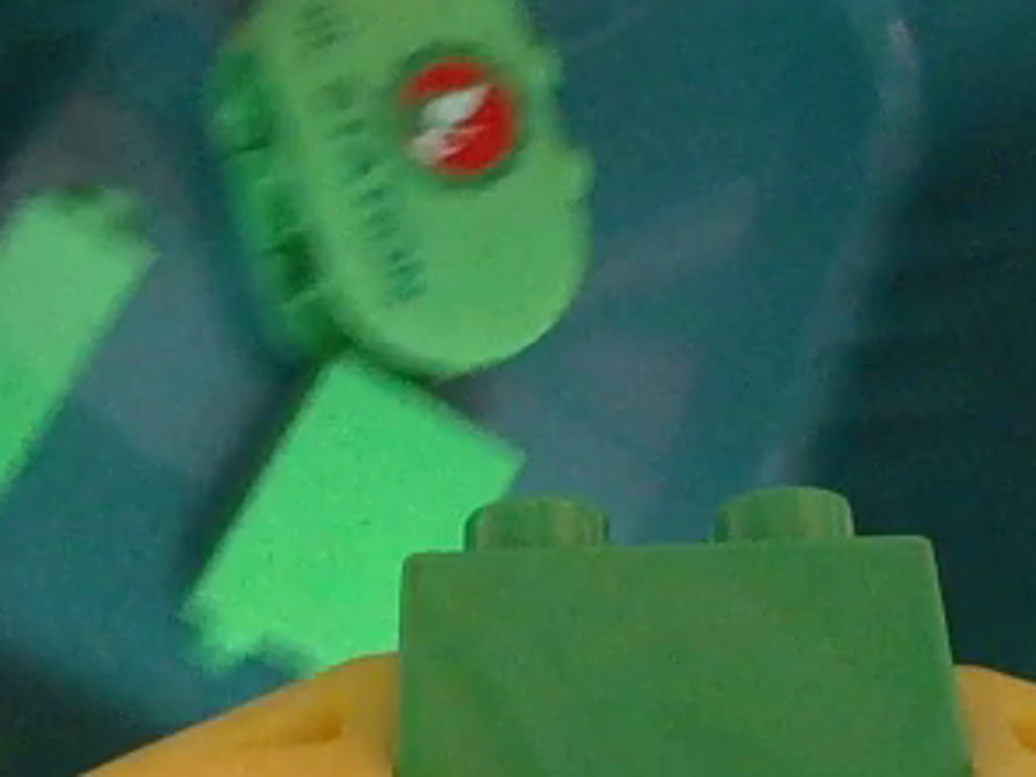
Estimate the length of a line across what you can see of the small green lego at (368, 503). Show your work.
Real size ≈ 4.0 cm
Edges: (273, 656), (432, 401)
Apparent size = √((432 - 273)² + (656 - 401)²) = 301 px
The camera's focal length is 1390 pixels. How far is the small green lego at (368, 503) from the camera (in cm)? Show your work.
Distance = focal length × real size / apparent size = 1390 × 4.0 / 301 = 18.5 cm
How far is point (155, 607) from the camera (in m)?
0.19
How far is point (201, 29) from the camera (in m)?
0.21
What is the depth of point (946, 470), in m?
0.22
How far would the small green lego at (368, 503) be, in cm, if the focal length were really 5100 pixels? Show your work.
Distance = focal length × real size / apparent size = 5100 × 4.0 / 301 = 67.8 cm
